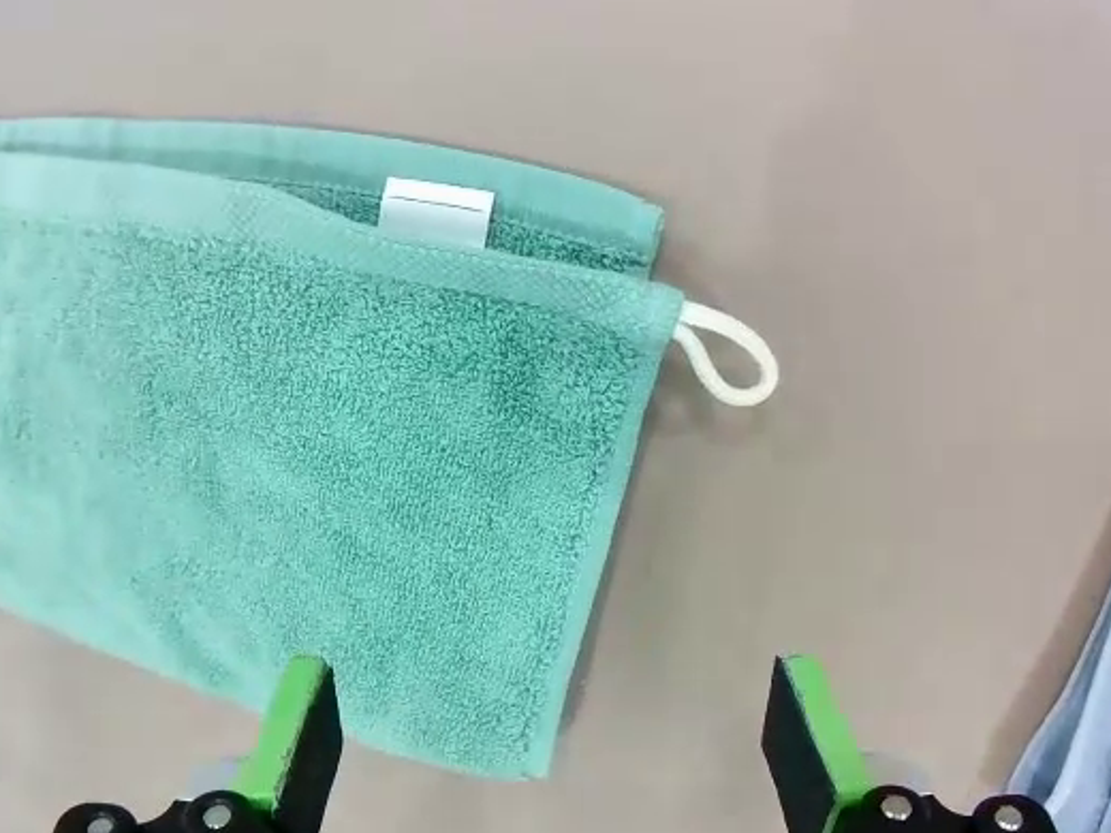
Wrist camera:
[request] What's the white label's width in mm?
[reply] 16
